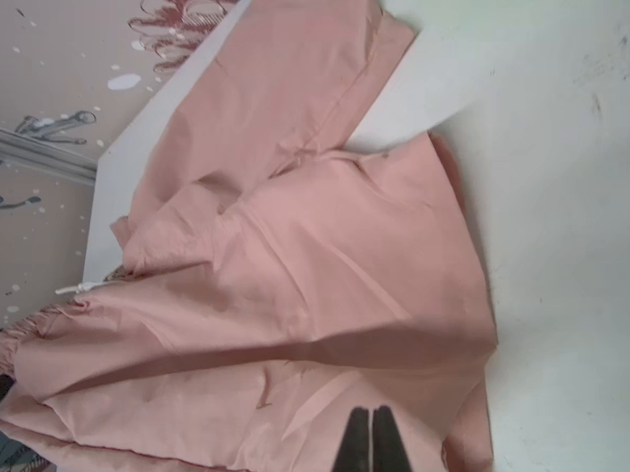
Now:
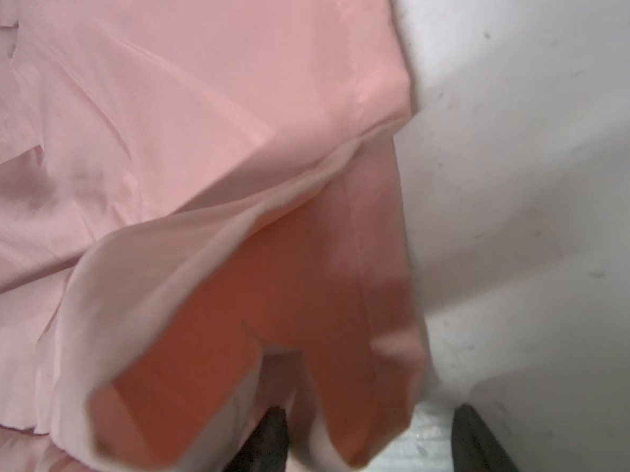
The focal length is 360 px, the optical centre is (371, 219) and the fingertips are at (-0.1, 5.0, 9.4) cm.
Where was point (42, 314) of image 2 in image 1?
[246, 391]
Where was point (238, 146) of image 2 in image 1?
[386, 317]
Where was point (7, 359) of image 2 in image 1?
[207, 416]
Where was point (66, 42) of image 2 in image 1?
[276, 225]
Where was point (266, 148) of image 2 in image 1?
[402, 322]
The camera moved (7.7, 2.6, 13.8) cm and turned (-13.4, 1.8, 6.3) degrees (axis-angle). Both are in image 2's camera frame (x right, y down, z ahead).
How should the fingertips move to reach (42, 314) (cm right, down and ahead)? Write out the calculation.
In image 1: (246, 391)
Lens distortion: small
With the camera's turn undone = (246, 391) rotated by (13.4, -1.8, -6.3) degrees = (258, 310)
Parallax in x = 258 - 42 = 216 px
Pixels from centre = 258 - 371 = -113 px
Depth = (focal length * move right - pixels from centre * move ahead) / parallax = (360 * 7.7 - (-113) * 13.8) / 216 = (2772 - (-1559.4)) / 216 = 4331.4 / 216 = 20.1 cm
Right of the camera ≈ -18.4 cm
Down from the camera ≈ 5.0 cm
From the fingertips = (right, down, depth) - fingertips = (-18.4, 5.0, 20.1) - (-0.1, 5.0, 9.4) = (-18.3, 0.0, 10.7) cm
Between the fingers? no
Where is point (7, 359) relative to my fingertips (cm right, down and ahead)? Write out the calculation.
In image 1: (207, 416)
Lens distortion: small
With the camera's turn undone = (207, 416) rotated by (13.4, -1.8, -6.3) degrees = (226, 335)
Parallax in x = 226 - 7 = 219 px
Pixels from centre = 226 - 371 = -145 px
Depth = (focal length * move right - pixels from centre * move ahead) / parallax = (360 * 7.7 - (-145) * 13.8) / 219 = (2772 - (-2001)) / 219 = 4773 / 219 = 21.8 cm
Right of the camera ≈ -22.1 cm
Down from the camera ≈ 8.0 cm
From the fingertips = (right, down, depth) - fingertips = (-22.1, 8.0, 21.8) - (-0.1, 5.0, 9.4) = (-22.0, 3.0, 12.4) cm
Between the fingers? no
